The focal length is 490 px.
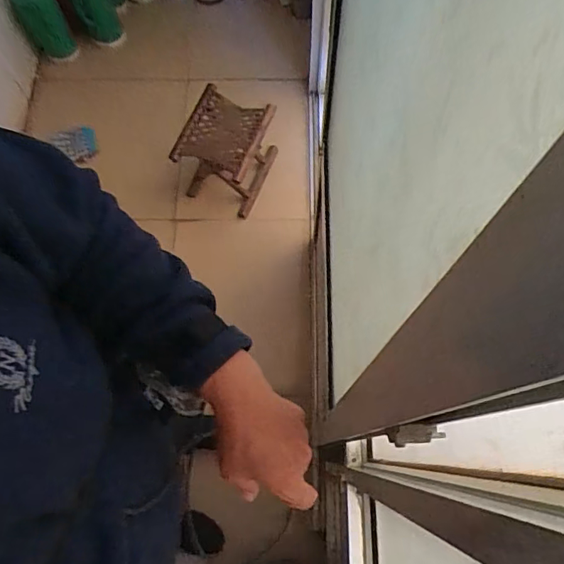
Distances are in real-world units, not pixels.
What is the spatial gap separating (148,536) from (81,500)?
3.67 inches

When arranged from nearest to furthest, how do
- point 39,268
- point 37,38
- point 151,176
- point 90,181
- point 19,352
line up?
1. point 19,352
2. point 39,268
3. point 90,181
4. point 151,176
5. point 37,38

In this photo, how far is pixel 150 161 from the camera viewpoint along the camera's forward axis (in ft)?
5.519

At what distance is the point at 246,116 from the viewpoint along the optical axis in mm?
1447

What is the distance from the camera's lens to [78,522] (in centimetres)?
34.2

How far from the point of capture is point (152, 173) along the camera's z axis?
1.685 metres

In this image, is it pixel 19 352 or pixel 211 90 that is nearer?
pixel 19 352

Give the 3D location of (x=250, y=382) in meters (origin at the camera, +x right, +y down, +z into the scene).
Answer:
(-0.028, 0.089, 0.430)

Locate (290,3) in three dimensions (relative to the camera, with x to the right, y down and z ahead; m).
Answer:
(0.029, -0.950, 1.657)

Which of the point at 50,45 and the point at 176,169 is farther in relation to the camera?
the point at 50,45

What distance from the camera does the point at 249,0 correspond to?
165.9 cm

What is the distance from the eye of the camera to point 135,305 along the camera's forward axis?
401mm

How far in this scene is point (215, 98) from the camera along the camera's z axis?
1.468m

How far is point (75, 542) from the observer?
341 millimetres

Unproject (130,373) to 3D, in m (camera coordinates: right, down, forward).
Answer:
(-0.134, 0.081, 0.432)

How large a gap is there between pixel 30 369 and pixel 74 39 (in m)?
2.019

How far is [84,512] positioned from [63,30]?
6.777 feet

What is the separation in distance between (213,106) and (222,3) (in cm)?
51.1

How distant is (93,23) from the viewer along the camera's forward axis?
6.074 feet

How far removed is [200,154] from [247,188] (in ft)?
0.759

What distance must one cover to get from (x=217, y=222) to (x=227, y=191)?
0.123 m

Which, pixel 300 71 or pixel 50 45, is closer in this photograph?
pixel 300 71

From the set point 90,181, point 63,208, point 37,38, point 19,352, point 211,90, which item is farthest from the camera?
point 37,38
